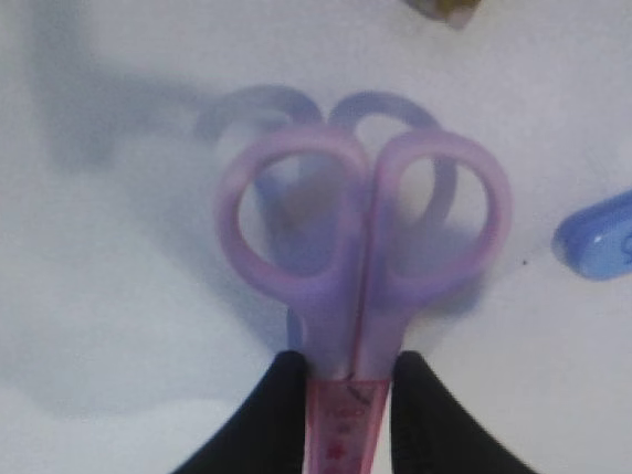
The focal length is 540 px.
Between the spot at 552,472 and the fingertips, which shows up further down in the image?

The spot at 552,472

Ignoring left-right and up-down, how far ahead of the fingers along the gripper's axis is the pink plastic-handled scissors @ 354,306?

1.0 centimetres

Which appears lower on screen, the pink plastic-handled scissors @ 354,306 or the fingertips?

The fingertips

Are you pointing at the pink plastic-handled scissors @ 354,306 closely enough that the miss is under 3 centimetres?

Yes

